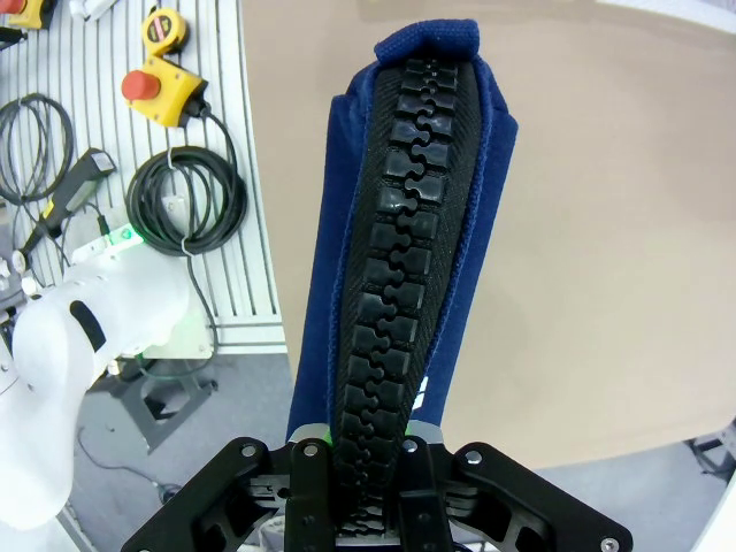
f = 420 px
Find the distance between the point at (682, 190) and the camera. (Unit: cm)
Around 32.8 cm.

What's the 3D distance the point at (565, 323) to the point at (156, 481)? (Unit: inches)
Around 80.9 in.

